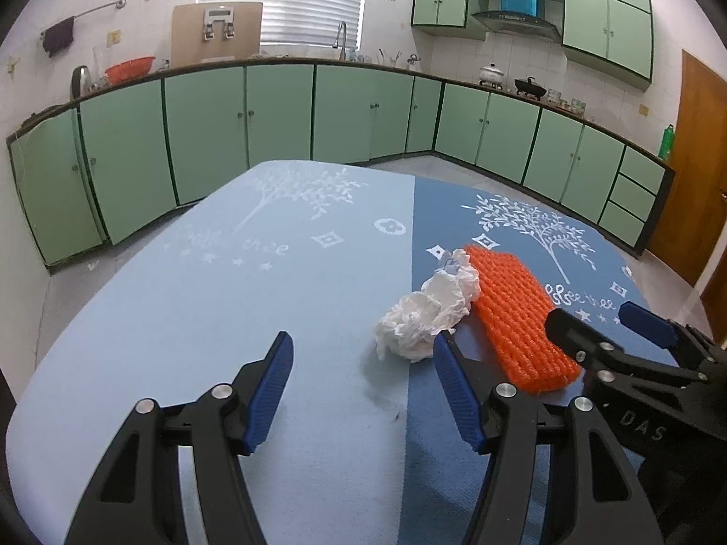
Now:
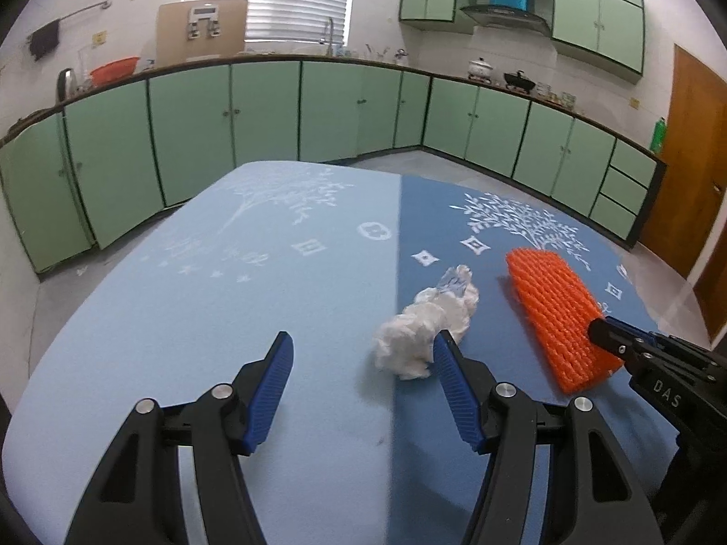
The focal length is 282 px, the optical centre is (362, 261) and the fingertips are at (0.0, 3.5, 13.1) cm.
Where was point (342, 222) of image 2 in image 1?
[359, 218]
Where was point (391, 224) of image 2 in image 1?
[406, 220]
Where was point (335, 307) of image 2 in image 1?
[352, 296]
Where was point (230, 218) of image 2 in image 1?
[250, 212]
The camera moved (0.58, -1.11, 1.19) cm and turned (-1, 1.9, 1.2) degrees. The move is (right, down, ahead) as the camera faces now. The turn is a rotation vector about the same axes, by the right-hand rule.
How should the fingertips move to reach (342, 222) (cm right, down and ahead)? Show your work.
In image 1: (359, 218)
Lens distortion: small
Without the rotation = (359, 218) rotated by (1, -1.9, -1.2) degrees = (349, 213)
Parallax in y = 213 - 222 = -9 px, too small to triangulate
Depth ≈ 28.7 cm
Right of the camera = (x - centre x) * depth / focal length = (342 - 362) * 28.7 / 282 = -2.0 cm
Down from the camera = (y - centre y) * depth / focal length = (222 - 261) * 28.7 / 282 = -4.0 cm
Offset = (right, down, depth) - fingertips = (-2.0, -4.0, 28.7) - (0.0, 3.5, 13.1) = (-2.0, -7.5, 15.6) cm
Between the fingers? no
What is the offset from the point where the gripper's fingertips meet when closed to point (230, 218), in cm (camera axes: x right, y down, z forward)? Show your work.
In image 1: (250, 212)
Lens distortion: small
Without the rotation = (250, 212) rotated by (1, -1.9, -1.2) degrees = (238, 209)
Parallax in y = 209 - 218 = -9 px, too small to triangulate
Depth ≈ 27.6 cm
Right of the camera ≈ -14.2 cm
Down from the camera ≈ -4.6 cm
Offset = (right, down, depth) - fingertips = (-14.2, -4.6, 27.6) - (0.0, 3.5, 13.1) = (-14.2, -8.1, 14.5) cm
Between the fingers? no
